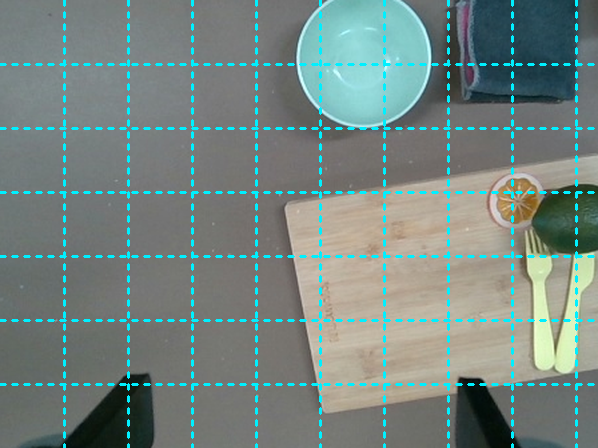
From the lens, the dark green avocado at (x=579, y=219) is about 45.0 cm away.
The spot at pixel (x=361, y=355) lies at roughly 55.8 cm from the camera.
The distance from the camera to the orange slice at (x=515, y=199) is 50.4 cm.
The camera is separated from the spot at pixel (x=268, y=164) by 53.0 cm.
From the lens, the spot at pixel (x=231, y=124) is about 52.3 cm away.
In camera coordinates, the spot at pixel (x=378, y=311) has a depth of 54.5 cm.
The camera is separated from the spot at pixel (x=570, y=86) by 47.4 cm.
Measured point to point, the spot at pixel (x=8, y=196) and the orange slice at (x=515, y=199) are 51.9 cm apart.
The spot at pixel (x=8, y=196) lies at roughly 55.5 cm from the camera.
